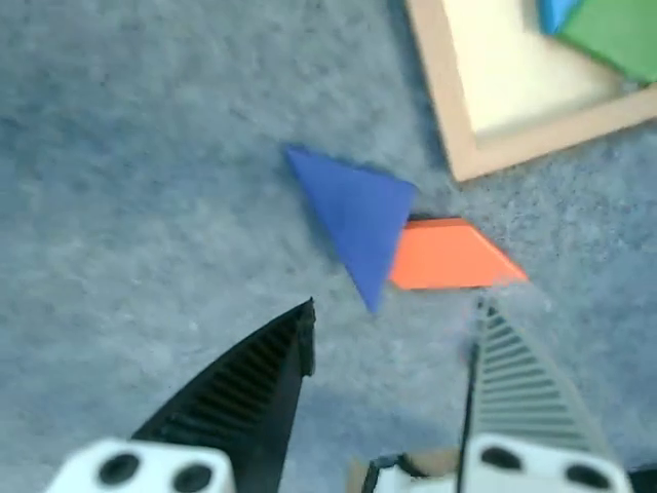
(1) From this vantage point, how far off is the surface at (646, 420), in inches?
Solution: 8.3
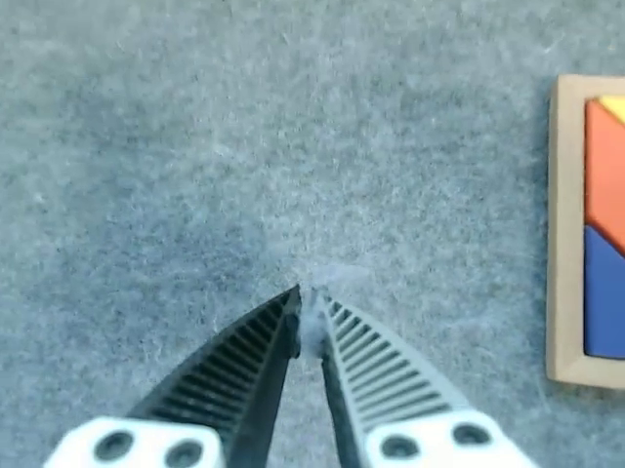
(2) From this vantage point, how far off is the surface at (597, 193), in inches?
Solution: 6.6
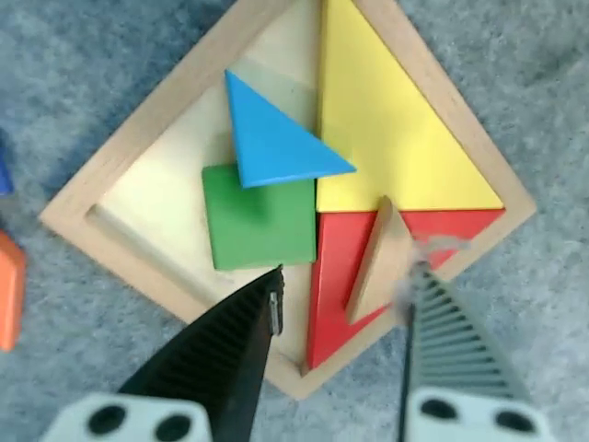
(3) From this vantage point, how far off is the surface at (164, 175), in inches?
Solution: 5.2
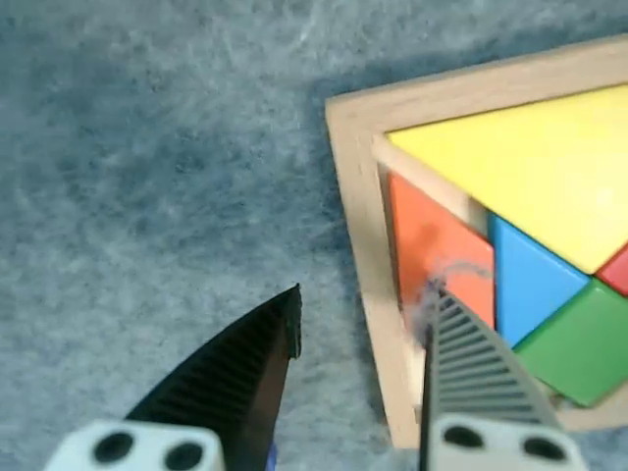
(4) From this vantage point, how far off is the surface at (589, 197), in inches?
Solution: 4.4
